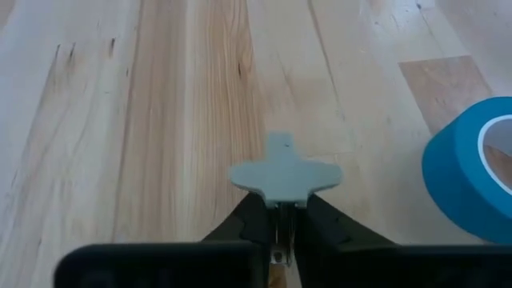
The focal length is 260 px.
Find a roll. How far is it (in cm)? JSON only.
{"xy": [472, 188], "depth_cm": 10.1}
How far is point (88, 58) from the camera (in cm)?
16.8
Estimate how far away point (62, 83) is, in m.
0.160
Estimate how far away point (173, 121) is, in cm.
14.5
